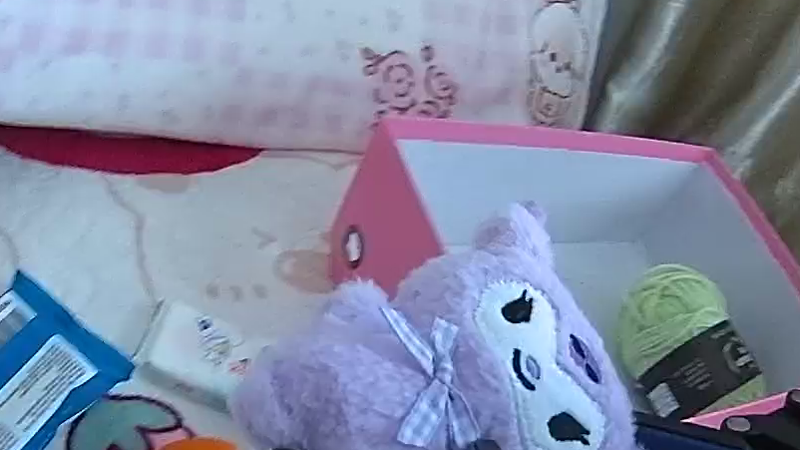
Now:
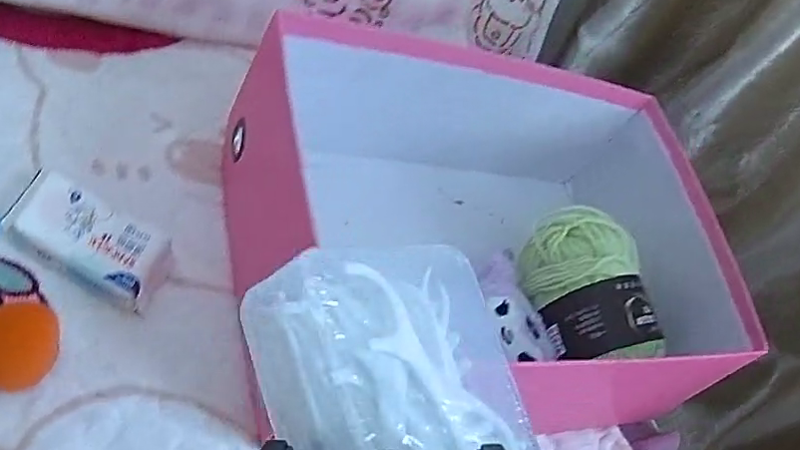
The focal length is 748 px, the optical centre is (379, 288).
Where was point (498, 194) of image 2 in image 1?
[581, 262]
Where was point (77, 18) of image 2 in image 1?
[155, 140]
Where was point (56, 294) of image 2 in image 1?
[203, 425]
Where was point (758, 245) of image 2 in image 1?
out of view
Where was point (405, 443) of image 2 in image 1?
out of view
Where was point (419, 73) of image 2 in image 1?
[510, 159]
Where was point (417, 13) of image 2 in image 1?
[480, 97]
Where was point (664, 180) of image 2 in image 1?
[736, 225]
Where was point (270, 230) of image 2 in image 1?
hidden
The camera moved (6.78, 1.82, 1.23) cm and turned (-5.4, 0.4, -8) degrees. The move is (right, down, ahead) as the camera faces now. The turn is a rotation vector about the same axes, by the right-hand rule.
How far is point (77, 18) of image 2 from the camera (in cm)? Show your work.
Same point in image 1: (155, 140)
Lens distortion: too large to triangulate
Estimated depth ≈ 44.3 cm
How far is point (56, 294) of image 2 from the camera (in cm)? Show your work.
Same point in image 1: (203, 425)
Lens distortion: too large to triangulate
Estimated depth ≈ 36.1 cm
